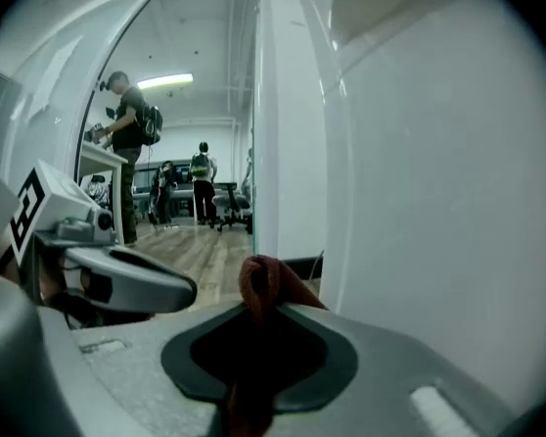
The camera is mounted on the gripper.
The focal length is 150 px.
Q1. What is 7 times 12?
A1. 7 times 12 is 84.

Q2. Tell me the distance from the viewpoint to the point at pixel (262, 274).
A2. About 0.3 ft.

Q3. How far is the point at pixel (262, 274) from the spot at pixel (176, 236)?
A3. It's about 6.3 ft.

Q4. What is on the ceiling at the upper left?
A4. It is a lit ceiling light.

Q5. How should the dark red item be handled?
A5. Pinch it gently and lift slowly.

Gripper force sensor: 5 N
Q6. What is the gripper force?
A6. The gripper force is 5 N.

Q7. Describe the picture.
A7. A wide-angle view from a gripper shows a dark red, fabric-like item at the bottom center, a white panel on the right, and people standing in a room with a wooden floor in the background.

